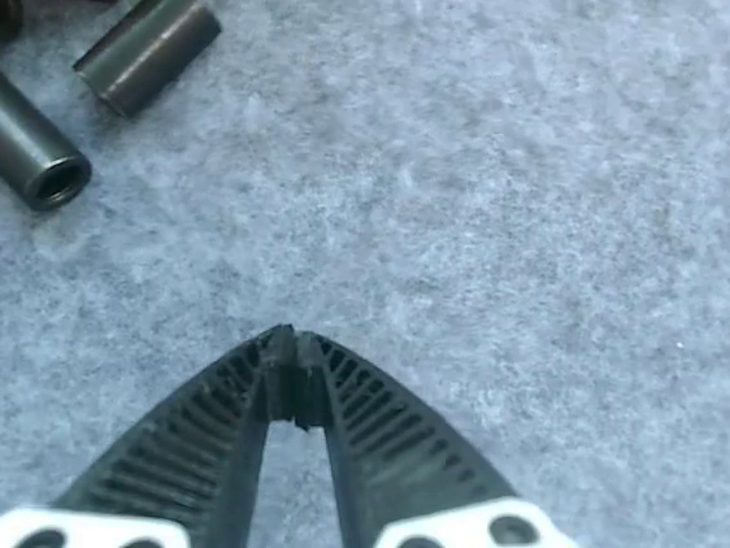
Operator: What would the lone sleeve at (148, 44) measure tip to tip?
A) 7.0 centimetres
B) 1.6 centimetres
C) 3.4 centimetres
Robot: C) 3.4 centimetres
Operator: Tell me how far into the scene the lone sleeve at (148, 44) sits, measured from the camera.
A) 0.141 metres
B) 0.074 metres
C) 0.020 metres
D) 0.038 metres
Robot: A) 0.141 metres
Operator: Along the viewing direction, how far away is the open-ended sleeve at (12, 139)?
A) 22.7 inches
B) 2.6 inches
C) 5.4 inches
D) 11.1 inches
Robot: C) 5.4 inches
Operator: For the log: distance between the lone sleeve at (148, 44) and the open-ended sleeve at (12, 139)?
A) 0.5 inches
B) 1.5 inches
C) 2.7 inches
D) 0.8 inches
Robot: B) 1.5 inches
